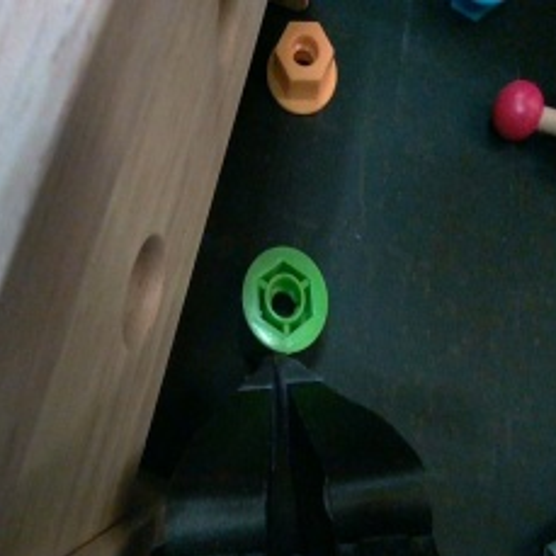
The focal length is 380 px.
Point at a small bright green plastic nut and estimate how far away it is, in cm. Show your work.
Location: (285, 292)
Opposite edges: (244, 301), (326, 301)
Apparent size = 326 - 244 = 82 px
Actual size: about 3.3 cm
Distance = focal length * actual size / apparent size = 380 * 3.3 / 82 = 15.3 cm
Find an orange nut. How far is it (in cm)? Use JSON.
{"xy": [302, 74], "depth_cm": 17.3}
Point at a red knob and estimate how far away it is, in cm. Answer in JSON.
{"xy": [518, 108], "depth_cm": 16.9}
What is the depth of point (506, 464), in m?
0.156
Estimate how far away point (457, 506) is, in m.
0.153
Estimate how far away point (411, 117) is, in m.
0.183
